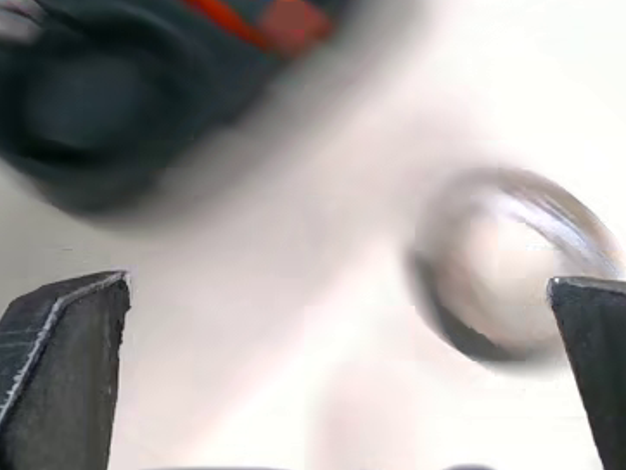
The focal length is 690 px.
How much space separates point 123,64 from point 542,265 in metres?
0.132

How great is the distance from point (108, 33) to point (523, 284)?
14.0cm

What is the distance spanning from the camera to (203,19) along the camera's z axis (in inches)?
8.13

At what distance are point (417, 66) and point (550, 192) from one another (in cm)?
5.7

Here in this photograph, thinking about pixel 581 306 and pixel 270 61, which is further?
pixel 270 61

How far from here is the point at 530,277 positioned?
18.7 centimetres

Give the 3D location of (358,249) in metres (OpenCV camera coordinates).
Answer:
(0.013, 0.004, 0.193)

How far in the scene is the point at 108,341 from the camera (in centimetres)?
9.2

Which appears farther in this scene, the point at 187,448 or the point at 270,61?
the point at 270,61

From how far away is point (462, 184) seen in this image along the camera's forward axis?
0.200 metres

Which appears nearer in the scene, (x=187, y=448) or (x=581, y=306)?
(x=581, y=306)

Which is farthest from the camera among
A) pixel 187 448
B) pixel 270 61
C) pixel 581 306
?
pixel 270 61

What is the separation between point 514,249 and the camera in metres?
0.191

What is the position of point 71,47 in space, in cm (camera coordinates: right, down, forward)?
(-7.2, -5.6, 20.6)

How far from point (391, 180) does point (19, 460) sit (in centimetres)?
15.4

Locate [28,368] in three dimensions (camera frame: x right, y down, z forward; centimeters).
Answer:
(-2.7, 1.3, 6.5)

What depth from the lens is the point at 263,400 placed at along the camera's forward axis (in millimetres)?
175

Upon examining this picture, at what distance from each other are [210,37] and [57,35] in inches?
1.86

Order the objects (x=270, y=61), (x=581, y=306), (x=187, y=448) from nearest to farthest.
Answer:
1. (x=581, y=306)
2. (x=187, y=448)
3. (x=270, y=61)

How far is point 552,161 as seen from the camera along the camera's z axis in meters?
0.203

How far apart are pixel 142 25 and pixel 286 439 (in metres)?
0.127

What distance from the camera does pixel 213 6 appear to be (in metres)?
0.208

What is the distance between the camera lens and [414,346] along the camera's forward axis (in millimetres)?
181
